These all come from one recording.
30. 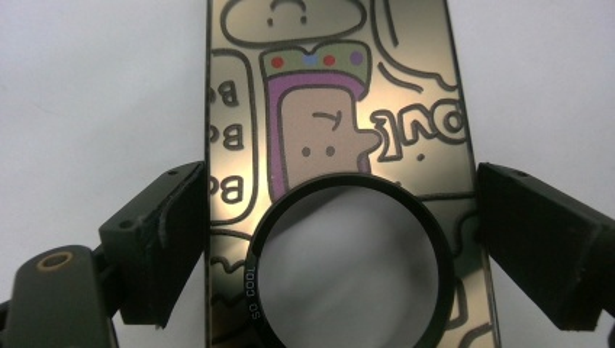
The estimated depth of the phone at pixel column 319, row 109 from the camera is 3.3in.
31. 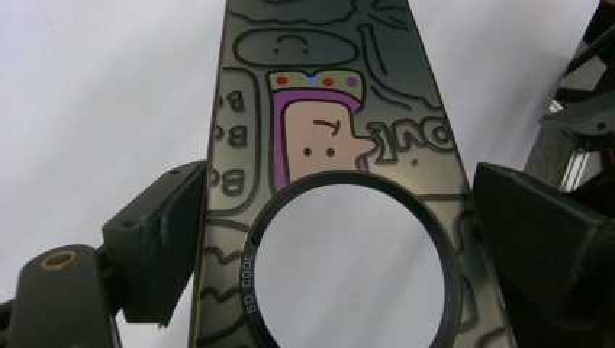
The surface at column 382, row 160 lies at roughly 3.4in from the camera.
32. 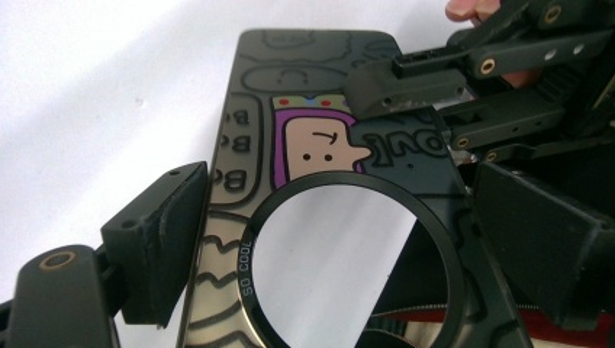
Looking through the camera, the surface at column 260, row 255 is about 9.2in away.
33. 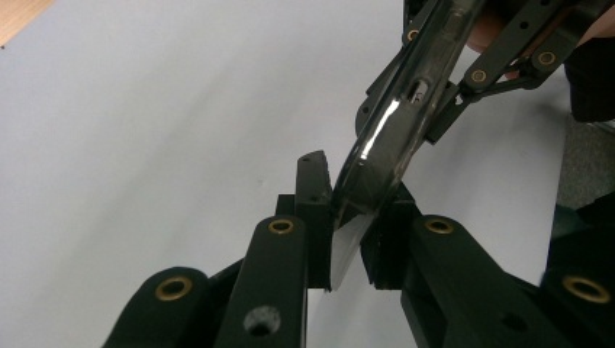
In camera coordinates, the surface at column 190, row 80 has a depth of 11.1in.
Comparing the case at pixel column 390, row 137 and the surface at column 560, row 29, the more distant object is the surface at column 560, row 29.
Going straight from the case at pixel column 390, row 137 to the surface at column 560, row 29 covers 4.2in.
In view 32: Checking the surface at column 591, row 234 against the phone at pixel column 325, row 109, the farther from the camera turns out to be the phone at pixel column 325, row 109.
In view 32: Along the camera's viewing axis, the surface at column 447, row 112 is 5.4in out.
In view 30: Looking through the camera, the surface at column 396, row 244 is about 4.0in away.
